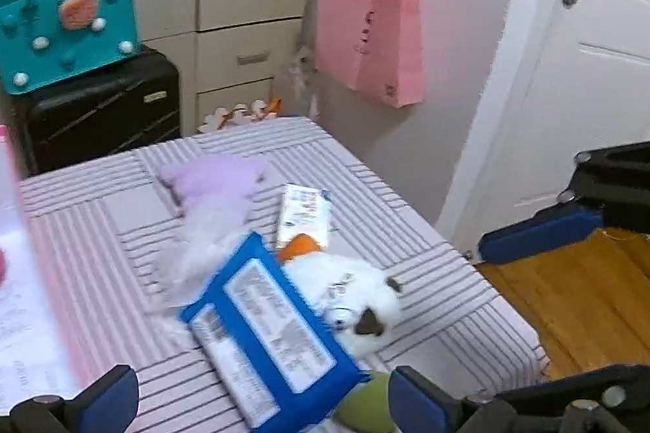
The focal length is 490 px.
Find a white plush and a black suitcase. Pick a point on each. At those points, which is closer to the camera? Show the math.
White plush: pixel (352, 294), depth ~ 30.2 cm
Black suitcase: pixel (121, 106), depth ~ 93.9 cm
Compare the depths: 30.2 < 93.9
Closer: white plush
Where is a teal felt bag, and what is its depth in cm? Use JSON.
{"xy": [66, 21], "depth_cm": 77.4}
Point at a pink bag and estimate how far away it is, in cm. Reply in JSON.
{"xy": [370, 30], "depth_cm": 99.7}
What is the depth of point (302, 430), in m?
0.27
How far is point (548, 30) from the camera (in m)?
0.79
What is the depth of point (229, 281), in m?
0.33
